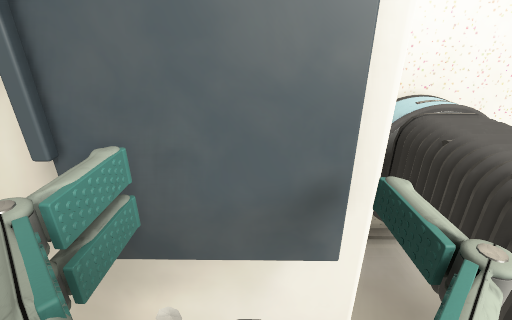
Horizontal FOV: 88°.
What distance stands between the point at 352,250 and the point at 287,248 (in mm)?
107

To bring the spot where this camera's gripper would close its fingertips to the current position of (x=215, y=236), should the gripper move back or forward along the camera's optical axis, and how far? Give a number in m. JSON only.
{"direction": "forward", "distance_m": 0.047}

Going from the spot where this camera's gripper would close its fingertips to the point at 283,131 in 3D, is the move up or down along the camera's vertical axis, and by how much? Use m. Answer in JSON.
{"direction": "up", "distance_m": 0.031}

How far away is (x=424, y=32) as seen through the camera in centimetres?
98.2

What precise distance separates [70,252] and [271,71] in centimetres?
11.7

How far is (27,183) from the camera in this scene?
0.232 m

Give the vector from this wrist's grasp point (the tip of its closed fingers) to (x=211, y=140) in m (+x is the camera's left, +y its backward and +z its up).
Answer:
(0.025, -0.019, 0.026)

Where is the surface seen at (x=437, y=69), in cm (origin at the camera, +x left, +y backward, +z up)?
(-71.3, -103.4, 35.6)

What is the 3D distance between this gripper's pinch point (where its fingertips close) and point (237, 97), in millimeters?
50

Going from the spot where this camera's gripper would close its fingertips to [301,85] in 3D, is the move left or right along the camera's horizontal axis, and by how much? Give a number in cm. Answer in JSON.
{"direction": "right", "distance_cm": 2.5}

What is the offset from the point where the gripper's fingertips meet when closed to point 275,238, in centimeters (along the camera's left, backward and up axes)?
(-1.4, -4.7, -3.8)

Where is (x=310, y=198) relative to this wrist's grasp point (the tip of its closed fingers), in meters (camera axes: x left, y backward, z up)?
(-0.035, -0.034, -0.009)

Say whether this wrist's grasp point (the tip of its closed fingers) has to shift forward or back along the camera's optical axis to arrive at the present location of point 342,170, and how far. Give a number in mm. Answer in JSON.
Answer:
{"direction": "forward", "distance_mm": 26}

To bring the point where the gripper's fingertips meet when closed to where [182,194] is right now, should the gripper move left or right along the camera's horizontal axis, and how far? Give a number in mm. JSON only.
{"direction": "left", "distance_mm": 46}

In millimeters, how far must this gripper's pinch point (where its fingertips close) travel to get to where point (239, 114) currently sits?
43

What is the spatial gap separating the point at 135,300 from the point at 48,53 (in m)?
0.261

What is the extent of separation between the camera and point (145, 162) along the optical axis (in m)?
0.158

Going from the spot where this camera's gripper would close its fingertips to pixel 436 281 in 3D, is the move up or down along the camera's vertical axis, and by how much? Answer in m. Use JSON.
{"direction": "down", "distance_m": 0.027}

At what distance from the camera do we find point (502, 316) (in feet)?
1.634

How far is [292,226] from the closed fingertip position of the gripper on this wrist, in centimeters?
5.7
